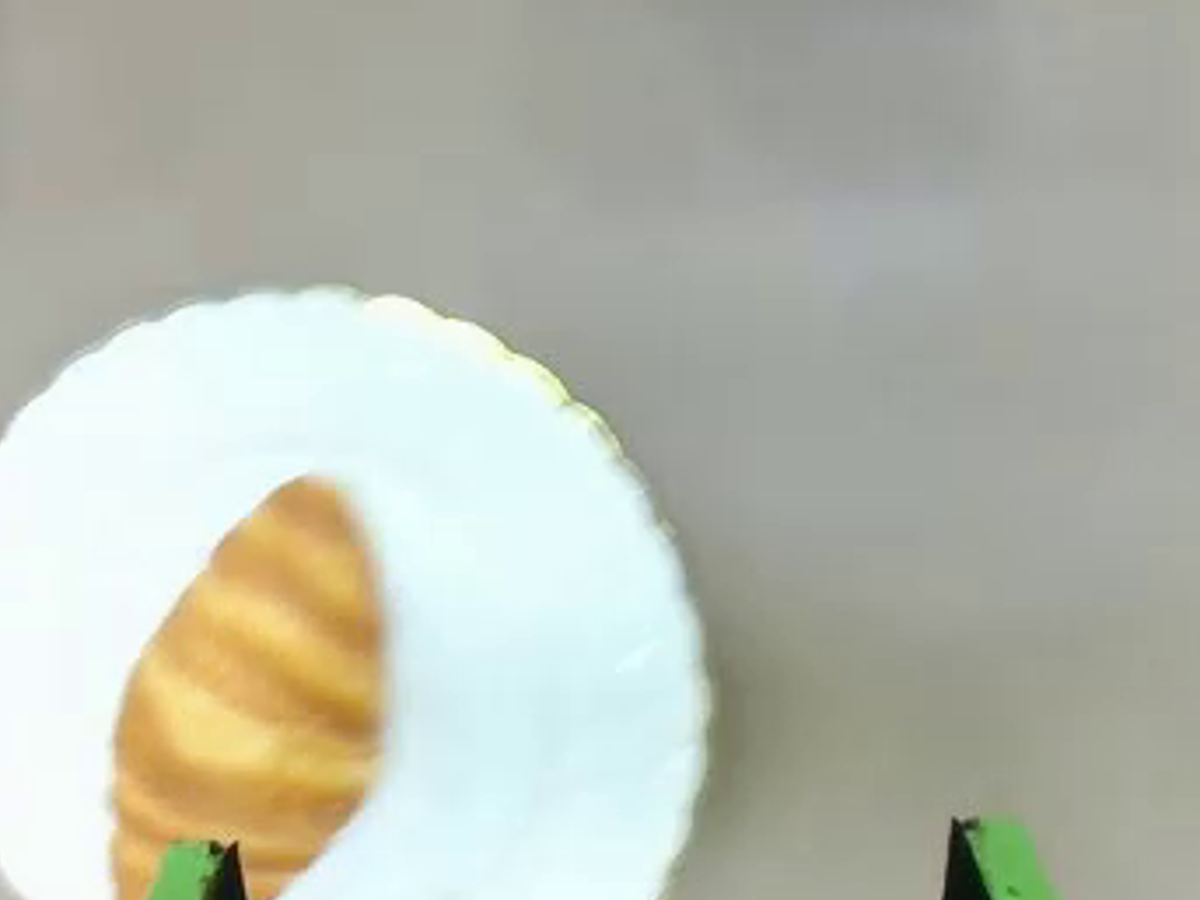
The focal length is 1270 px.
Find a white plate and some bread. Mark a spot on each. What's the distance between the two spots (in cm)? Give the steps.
White plate: at (512, 842), depth ≈ 34.0 cm
Bread: at (246, 737), depth ≈ 30.5 cm
Gap in the image plane ≈ 7.4 cm
Depth gap = 34.0 − 30.5 = 3.5 cm
Total distance = √(gap in the image plane² + depth gap²) = √(7.4² + 3.5²) = 8.2 cm
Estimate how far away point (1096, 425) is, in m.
0.320
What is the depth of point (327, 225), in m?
0.337
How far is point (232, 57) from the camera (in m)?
0.335
